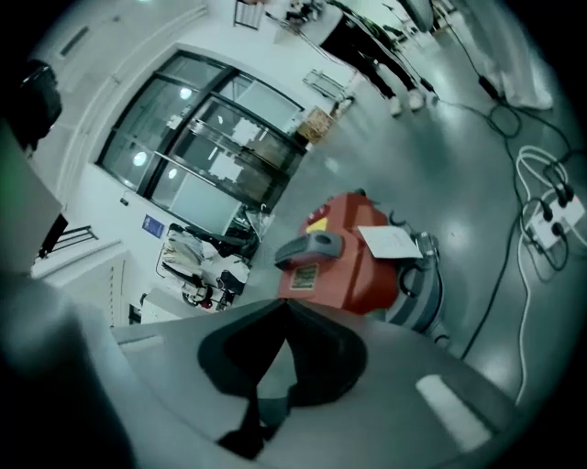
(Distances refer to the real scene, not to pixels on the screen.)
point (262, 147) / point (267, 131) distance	0.39 metres
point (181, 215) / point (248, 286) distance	2.00 metres
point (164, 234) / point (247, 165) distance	2.08 metres
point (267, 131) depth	2.53 metres
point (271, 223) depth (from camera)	2.45 metres
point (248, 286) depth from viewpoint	1.90 metres
